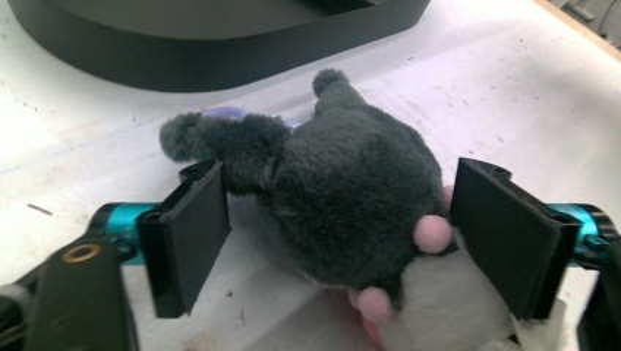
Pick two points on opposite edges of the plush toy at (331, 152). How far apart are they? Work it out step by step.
Physical size ≈ 4.9 cm
Endpoints: (274, 220), (372, 105)
Size in the image = √((372 - 274)² + (220 - 105)²) = 151 px
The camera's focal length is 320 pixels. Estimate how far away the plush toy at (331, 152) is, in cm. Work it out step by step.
Depth = focal length × physical size / size in the image = 320 × 4.9 / 151 = 10.4 cm
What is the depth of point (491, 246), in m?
0.077
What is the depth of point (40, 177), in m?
0.111
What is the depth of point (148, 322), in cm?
9.5
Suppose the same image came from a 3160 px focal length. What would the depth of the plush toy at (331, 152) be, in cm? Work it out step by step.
Depth = focal length × physical size / size in the image = 3160 × 4.9 / 151 = 102.5 cm
